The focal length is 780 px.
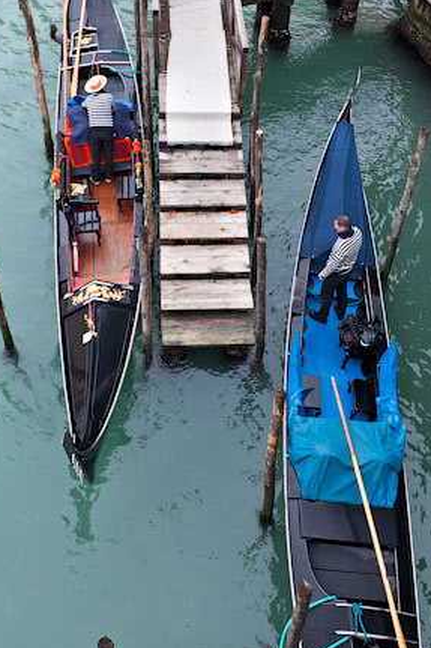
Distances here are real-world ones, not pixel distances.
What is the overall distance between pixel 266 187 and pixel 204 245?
6.43 ft

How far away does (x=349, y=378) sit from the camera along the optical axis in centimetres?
707

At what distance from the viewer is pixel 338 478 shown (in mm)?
6145

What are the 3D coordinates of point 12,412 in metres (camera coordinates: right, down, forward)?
(-1.94, 0.84, 7.56)

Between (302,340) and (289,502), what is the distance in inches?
64.7

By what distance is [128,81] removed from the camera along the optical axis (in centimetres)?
981

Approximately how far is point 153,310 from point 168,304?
665 mm

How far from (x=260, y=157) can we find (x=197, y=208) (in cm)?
88

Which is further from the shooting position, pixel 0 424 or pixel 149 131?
pixel 149 131

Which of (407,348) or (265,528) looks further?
(407,348)

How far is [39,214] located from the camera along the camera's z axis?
9.35 meters

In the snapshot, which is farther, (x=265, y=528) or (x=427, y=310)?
(x=427, y=310)

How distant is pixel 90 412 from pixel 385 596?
2.80 meters

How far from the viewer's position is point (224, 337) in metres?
7.60

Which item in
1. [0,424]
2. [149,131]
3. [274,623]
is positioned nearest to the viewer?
[274,623]

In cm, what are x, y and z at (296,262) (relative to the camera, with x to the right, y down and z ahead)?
(84, -64, 801)

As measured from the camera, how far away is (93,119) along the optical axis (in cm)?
821

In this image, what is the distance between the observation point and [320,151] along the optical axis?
33.6 feet

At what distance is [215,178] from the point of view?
8668 millimetres

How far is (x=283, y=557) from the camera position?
6.64 metres

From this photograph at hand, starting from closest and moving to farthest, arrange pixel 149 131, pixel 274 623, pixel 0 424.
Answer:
pixel 274 623 < pixel 0 424 < pixel 149 131

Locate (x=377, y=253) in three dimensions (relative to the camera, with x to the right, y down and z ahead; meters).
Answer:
(1.90, -0.83, 9.02)

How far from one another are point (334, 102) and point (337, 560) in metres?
7.11
